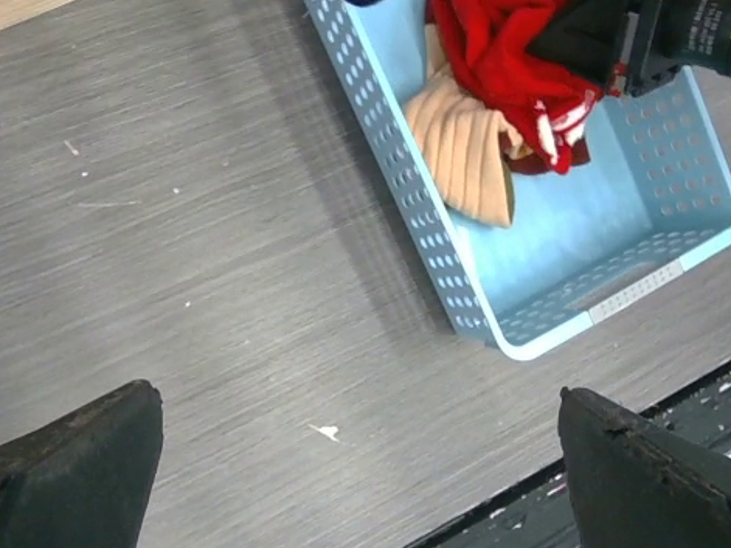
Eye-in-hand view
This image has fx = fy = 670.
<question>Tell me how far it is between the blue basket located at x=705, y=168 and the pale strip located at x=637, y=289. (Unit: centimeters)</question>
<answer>11.1 cm</answer>
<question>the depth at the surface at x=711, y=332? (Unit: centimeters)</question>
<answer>55.1 cm</answer>
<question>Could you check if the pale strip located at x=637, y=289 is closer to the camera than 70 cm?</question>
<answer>yep</answer>
